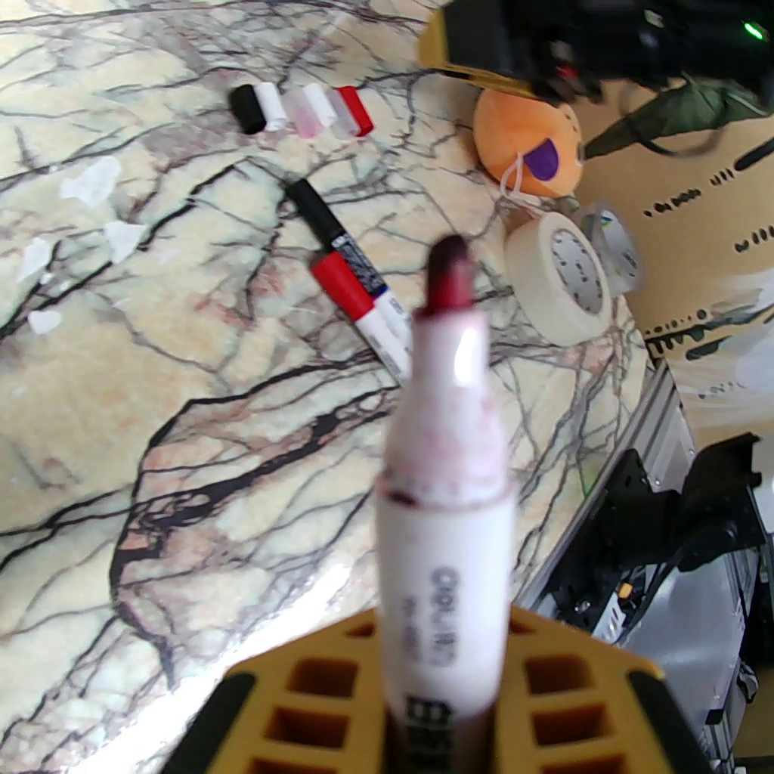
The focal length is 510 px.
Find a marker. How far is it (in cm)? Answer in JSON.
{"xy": [444, 490], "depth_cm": 4.6}
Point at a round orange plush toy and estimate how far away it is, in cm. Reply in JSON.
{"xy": [535, 133], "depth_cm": 36.2}
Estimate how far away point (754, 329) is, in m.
0.55
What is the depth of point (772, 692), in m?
2.05
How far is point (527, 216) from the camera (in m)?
0.46
